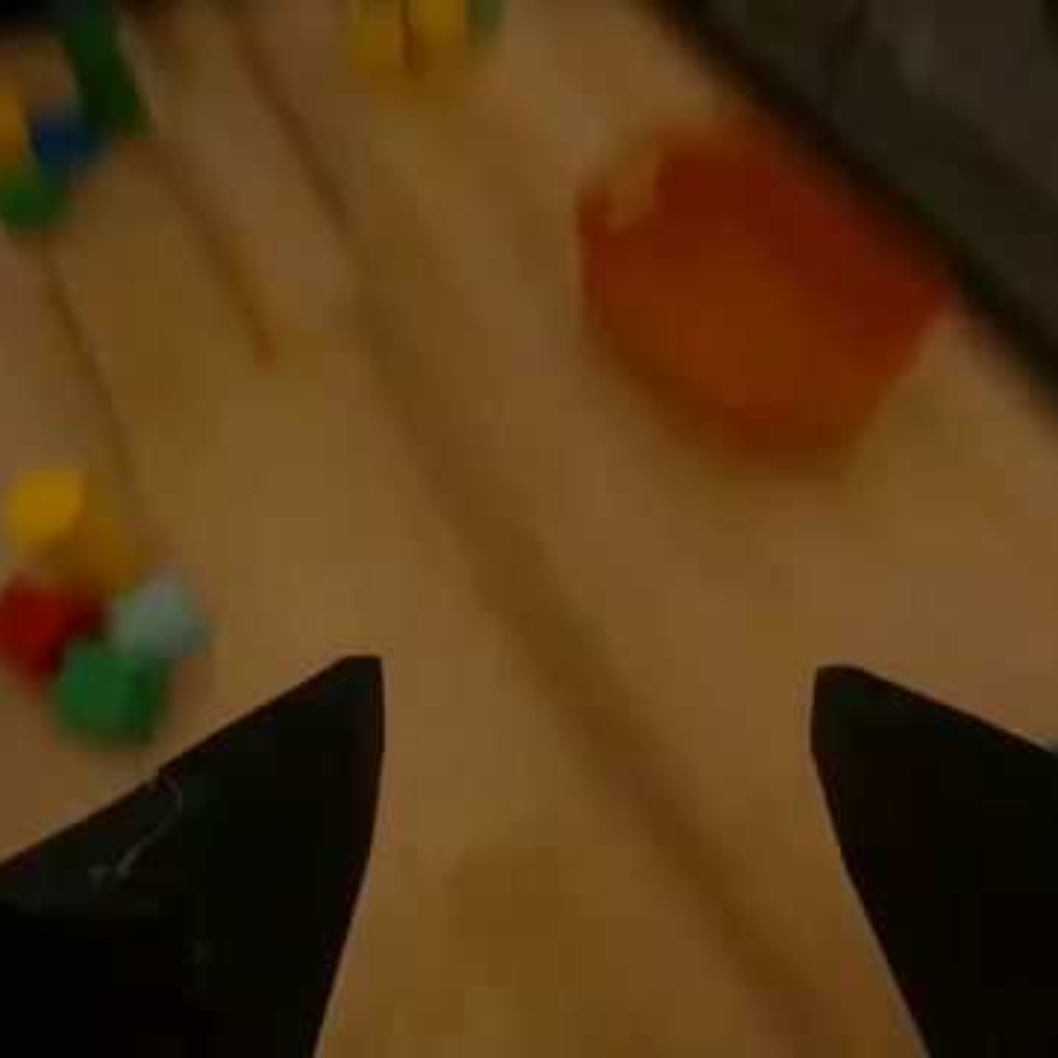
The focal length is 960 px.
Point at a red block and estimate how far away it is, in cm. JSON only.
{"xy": [36, 618], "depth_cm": 35.8}
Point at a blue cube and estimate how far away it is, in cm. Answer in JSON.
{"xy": [154, 618], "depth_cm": 37.1}
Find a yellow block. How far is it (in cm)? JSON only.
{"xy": [72, 533], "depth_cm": 34.6}
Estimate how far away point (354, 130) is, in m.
0.529
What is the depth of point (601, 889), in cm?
33.6
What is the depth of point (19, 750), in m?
0.365
